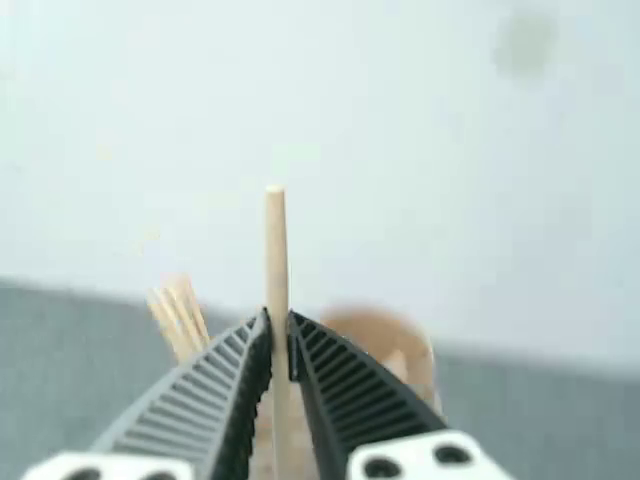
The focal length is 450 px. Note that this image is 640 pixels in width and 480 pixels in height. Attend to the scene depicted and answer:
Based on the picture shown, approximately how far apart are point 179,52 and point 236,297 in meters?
0.29

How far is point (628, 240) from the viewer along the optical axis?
556 mm

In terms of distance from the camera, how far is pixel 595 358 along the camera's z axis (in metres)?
0.62

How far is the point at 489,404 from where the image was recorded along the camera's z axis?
0.53m

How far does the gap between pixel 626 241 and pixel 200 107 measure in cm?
53.0

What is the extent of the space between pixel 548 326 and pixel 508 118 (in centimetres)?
28.5

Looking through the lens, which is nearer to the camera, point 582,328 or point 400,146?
point 400,146

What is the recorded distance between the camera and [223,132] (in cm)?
49.6

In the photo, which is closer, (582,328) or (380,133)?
(380,133)

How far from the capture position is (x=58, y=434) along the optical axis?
0.40 meters

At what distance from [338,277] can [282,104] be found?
21.9cm

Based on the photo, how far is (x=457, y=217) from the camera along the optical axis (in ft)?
1.77

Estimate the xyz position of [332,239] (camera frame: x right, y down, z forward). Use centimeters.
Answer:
(1.7, -0.3, 54.8)

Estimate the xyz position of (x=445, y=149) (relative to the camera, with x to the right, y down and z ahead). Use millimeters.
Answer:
(143, -104, 509)

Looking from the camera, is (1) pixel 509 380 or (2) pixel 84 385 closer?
(2) pixel 84 385

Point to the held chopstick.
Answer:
[274, 249]

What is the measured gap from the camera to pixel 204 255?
0.55m

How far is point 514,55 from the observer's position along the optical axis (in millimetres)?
471
